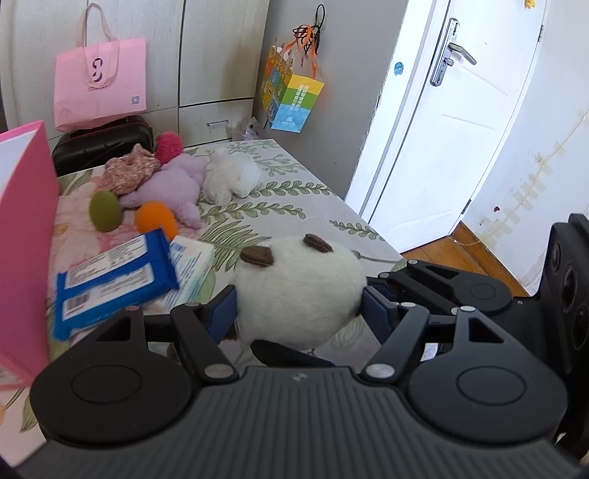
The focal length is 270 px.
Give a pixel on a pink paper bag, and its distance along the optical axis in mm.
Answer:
(99, 81), 579 mm

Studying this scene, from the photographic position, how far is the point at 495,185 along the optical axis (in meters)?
1.169

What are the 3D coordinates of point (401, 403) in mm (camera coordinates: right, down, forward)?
(22, 38, 47)

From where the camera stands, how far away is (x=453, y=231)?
4.769 ft

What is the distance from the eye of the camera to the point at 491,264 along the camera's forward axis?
124.5cm

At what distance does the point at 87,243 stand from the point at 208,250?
0.489 ft

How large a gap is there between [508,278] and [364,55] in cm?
134.2

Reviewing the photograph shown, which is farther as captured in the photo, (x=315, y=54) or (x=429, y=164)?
(x=429, y=164)

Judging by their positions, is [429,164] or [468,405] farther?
[429,164]

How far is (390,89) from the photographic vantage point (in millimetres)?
599

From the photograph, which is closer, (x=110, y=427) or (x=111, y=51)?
(x=110, y=427)

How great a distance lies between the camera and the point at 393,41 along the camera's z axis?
0.514 meters

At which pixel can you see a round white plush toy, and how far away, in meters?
[300, 286], 0.128 meters

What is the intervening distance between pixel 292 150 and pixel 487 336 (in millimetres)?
963

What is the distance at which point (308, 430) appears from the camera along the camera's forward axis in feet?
0.136

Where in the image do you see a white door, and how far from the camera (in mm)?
(442, 122), 751 mm

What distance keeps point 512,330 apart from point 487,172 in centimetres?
141.4

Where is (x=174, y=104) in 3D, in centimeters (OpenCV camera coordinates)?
(-47.2, -47.4, 90.9)

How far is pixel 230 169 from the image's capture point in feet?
1.029

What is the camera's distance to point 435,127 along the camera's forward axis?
75.3 centimetres
